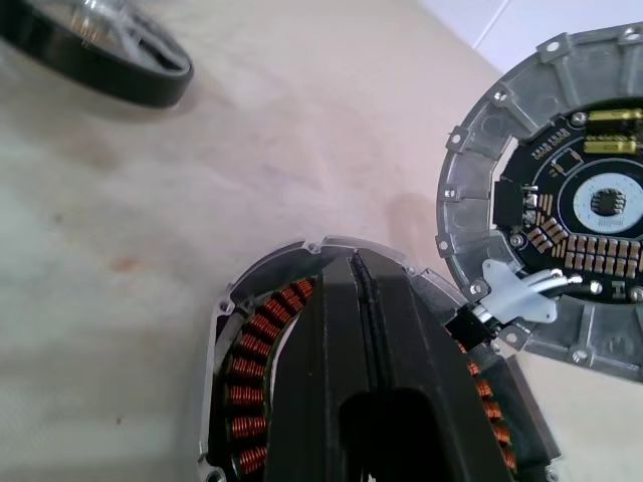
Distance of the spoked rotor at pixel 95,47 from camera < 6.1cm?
nope
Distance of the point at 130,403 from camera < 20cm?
yep
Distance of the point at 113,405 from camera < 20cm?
yep
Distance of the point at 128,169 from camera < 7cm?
nope
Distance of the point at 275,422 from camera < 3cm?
nope
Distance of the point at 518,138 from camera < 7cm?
nope
